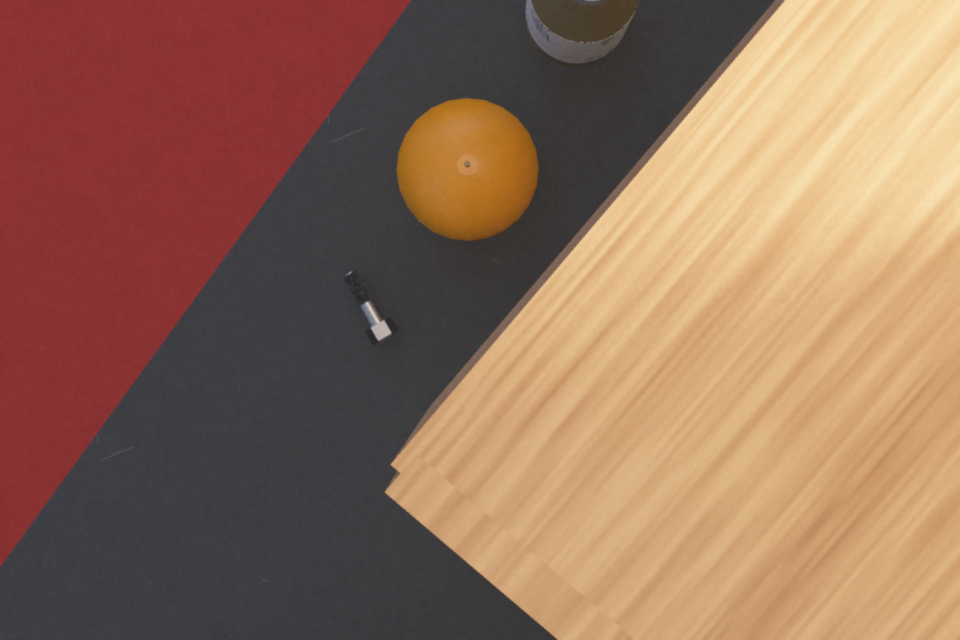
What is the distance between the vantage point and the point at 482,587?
1.087 metres

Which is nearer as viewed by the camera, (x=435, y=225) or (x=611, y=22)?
(x=611, y=22)

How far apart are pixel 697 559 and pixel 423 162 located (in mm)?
463

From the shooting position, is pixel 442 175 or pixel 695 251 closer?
pixel 695 251

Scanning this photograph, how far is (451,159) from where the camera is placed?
1028 mm

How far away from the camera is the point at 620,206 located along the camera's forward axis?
1.962ft

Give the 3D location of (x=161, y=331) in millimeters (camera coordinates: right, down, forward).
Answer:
(-274, 10, 1952)

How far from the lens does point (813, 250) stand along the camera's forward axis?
598 millimetres

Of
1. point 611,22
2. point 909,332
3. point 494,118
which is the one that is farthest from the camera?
point 494,118

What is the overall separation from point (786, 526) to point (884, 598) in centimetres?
3.2

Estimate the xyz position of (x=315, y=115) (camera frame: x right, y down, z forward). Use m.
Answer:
(-0.142, -0.176, 1.953)

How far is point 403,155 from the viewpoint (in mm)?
1045

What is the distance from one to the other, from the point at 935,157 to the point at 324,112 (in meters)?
1.386

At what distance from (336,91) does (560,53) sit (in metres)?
0.921

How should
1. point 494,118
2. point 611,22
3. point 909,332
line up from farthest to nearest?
point 494,118, point 611,22, point 909,332

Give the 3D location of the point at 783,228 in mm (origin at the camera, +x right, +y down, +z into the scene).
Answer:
(80, -24, 598)

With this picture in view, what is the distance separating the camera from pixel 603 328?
23.54 inches

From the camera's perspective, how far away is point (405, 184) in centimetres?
104.4

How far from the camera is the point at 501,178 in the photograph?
1031mm

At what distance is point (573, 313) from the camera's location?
1.962 ft

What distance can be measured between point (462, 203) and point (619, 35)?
0.104 metres

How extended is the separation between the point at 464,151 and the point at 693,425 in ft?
1.467
